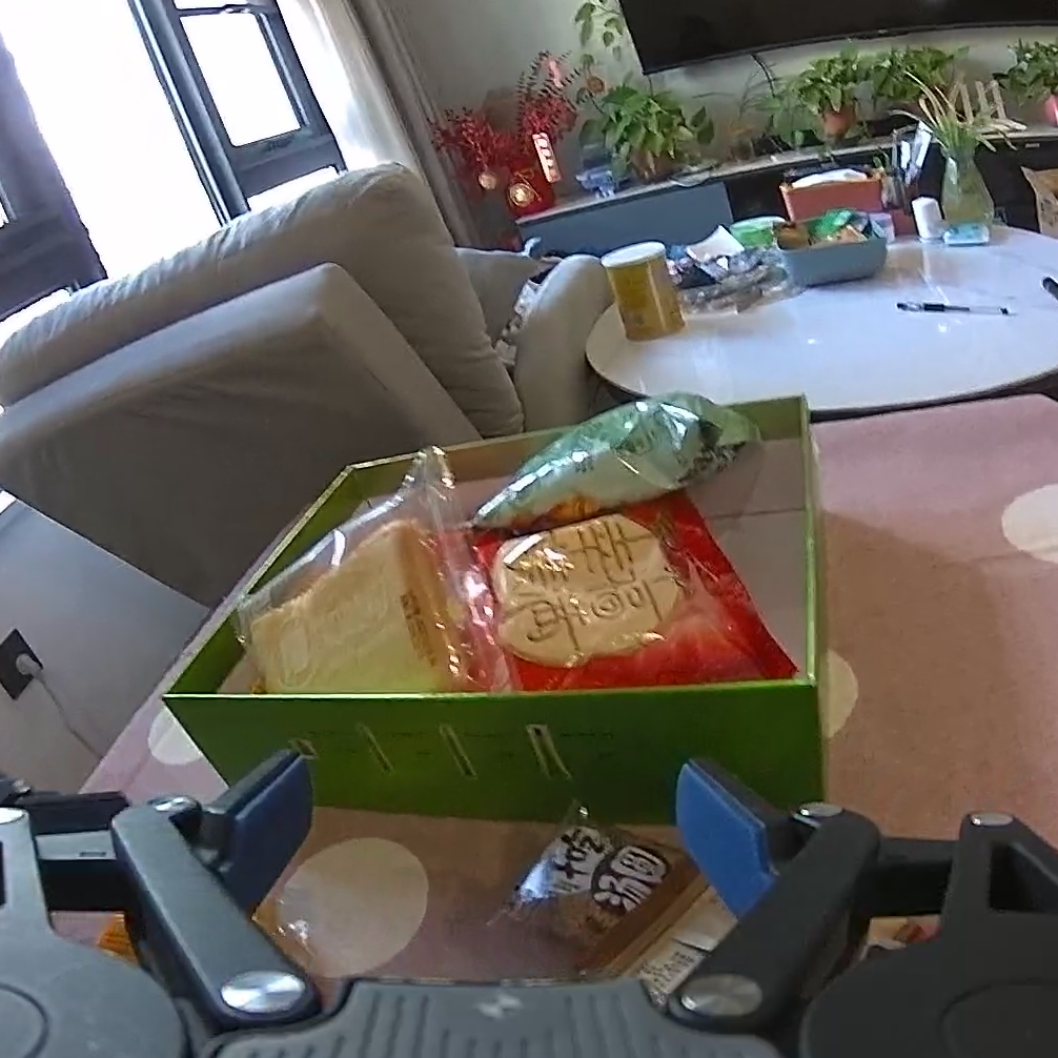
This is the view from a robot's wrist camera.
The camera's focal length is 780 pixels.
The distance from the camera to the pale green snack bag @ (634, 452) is 34 cm.
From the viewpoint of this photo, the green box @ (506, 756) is 27 cm away.
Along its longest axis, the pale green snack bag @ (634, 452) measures 13 cm.
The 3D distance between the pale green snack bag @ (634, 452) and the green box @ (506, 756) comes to 15 cm.
